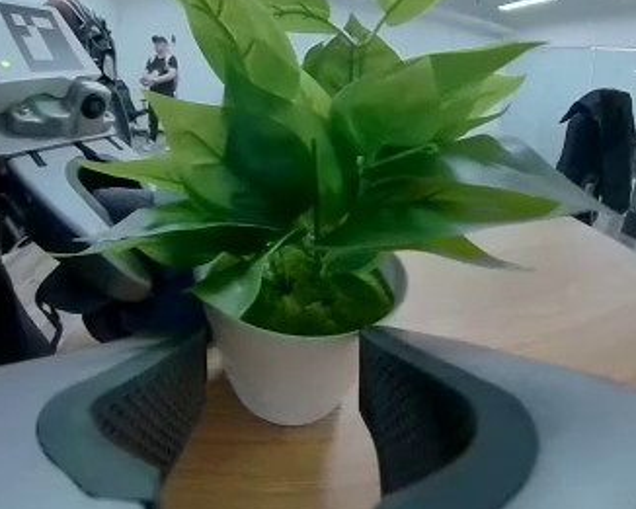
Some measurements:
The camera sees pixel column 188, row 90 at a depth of 414.7 cm.
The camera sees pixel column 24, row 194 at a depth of 10.1 cm.
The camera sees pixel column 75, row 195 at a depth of 11.9 cm.
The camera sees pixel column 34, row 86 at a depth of 10.0 cm.
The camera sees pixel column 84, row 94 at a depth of 13.0 cm.
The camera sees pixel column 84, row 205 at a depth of 12.0 cm.
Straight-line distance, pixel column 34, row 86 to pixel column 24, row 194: 6.6 cm.
